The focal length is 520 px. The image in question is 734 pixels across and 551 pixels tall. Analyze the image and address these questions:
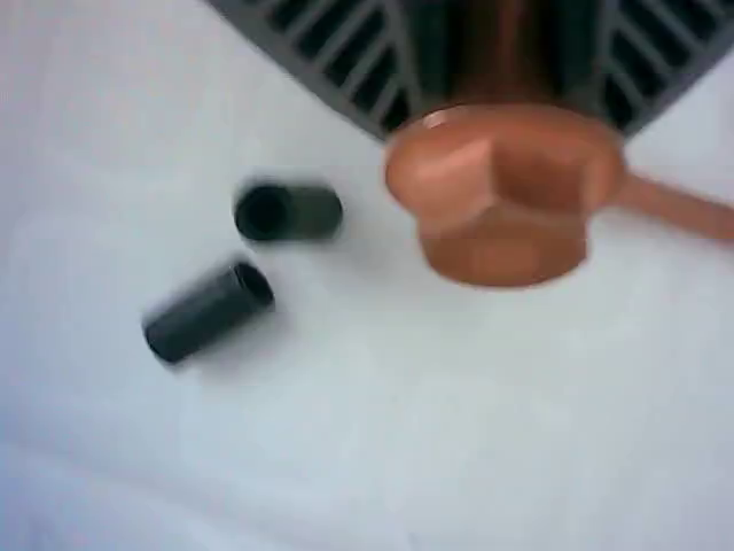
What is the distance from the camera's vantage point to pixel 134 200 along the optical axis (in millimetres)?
275

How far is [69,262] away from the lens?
270mm

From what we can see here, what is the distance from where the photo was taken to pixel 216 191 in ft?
0.928

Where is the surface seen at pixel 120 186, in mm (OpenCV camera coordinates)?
(-122, -43, 273)

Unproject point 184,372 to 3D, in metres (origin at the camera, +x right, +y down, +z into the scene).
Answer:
(-0.092, 0.056, 0.283)

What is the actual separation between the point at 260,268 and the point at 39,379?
12.5 centimetres

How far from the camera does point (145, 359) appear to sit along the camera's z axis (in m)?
0.279

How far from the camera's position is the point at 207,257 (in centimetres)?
28.3

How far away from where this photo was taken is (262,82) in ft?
0.939

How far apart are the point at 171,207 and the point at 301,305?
0.087 metres

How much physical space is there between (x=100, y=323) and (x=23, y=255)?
0.050 m

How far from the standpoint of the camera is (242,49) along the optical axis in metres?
0.284

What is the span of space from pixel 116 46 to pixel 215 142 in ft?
0.224

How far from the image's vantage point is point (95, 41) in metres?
0.269

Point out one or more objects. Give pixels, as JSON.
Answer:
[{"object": "bolt", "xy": [505, 196]}]
